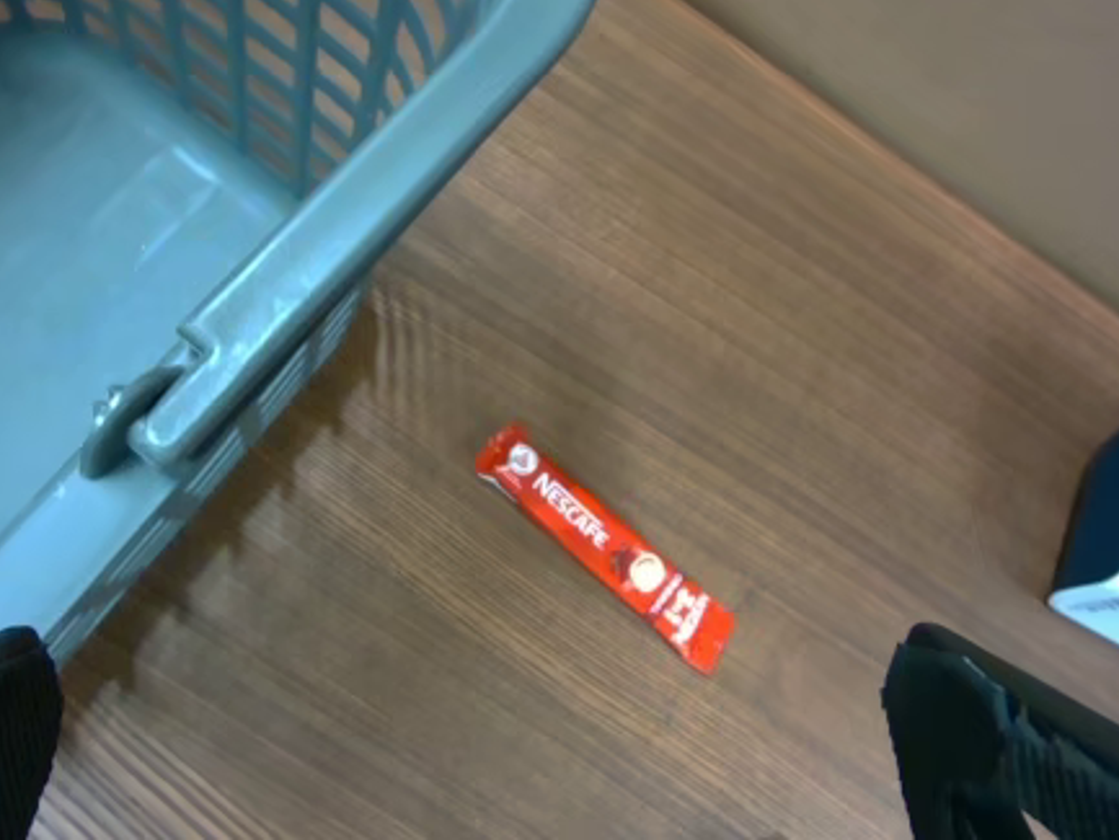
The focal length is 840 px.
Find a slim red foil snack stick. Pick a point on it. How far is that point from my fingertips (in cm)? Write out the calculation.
Where the fingertips would meet: pixel (468, 673), depth ≈ 9.5 cm
Slim red foil snack stick: pixel (691, 619), depth ≈ 42.1 cm
Forward = object depth − fingertip depth = 42.1 − 9.5 = 32.6 cm
Right of the fingertips ≈ 10.9 cm
Down from the fingertips ≈ 8.8 cm
Total distance = √(forward² + right² + down²) = √(32.6² + 10.9² + 8.8²) = 35.5 cm
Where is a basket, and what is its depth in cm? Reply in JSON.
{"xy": [52, 133], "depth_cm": 41.6}
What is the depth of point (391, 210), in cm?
14.2
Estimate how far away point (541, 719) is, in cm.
40.4
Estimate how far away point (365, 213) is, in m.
0.141
